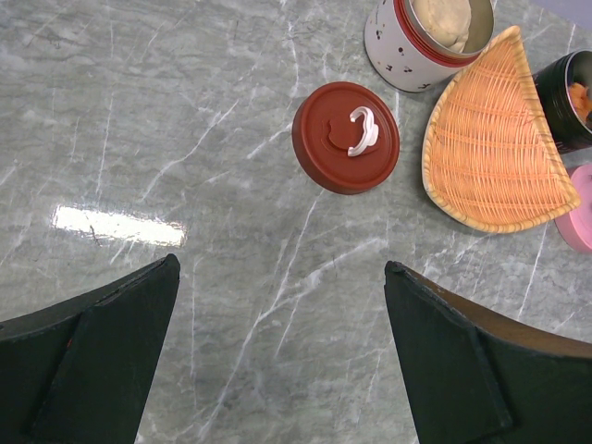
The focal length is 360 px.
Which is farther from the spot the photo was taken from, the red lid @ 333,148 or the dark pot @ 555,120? dark pot
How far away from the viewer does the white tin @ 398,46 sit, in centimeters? 36.0
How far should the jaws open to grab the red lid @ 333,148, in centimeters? 11.3
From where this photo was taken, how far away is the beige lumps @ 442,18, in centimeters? 33.0
